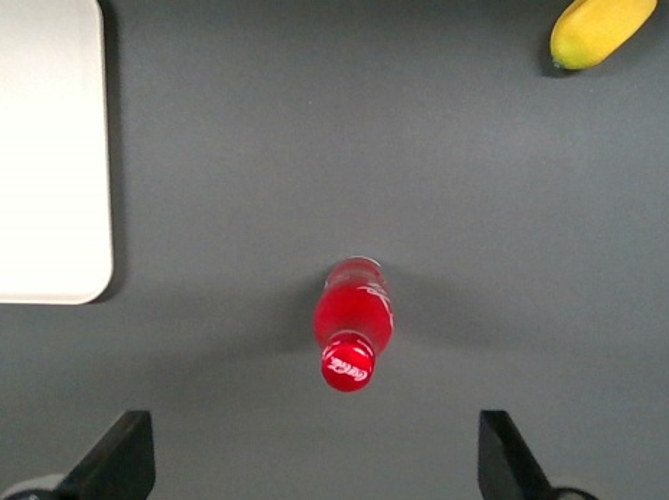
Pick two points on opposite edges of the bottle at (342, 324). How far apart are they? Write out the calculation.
Actual size ~ 4.9 cm
Opposite edges: (314, 324), (392, 324)
Size in the image = 392 - 314 = 78 px
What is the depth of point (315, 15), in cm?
44.1
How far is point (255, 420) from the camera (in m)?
0.48
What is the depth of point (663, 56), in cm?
43.8
